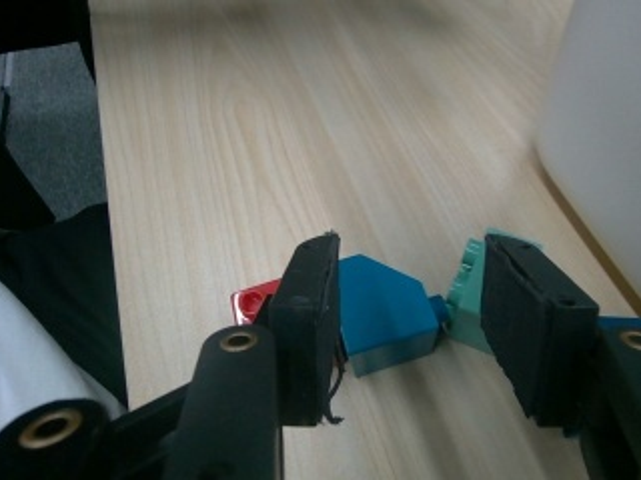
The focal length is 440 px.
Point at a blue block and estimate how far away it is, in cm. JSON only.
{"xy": [391, 325], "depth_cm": 13.1}
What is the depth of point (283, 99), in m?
0.226
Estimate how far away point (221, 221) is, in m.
0.190
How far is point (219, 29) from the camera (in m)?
0.259
